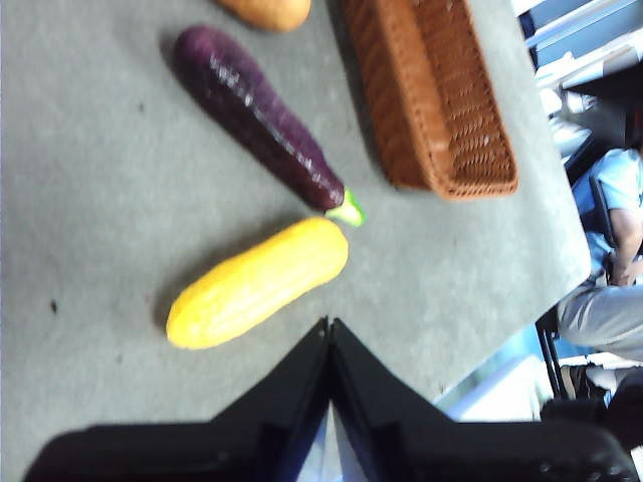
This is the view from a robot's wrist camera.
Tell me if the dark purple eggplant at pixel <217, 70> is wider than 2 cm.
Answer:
yes
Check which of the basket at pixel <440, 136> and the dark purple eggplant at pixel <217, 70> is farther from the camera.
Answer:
the basket
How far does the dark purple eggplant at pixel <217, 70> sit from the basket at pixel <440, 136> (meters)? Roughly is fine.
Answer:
0.31 m
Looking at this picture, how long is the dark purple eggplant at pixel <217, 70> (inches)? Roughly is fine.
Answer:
7 in
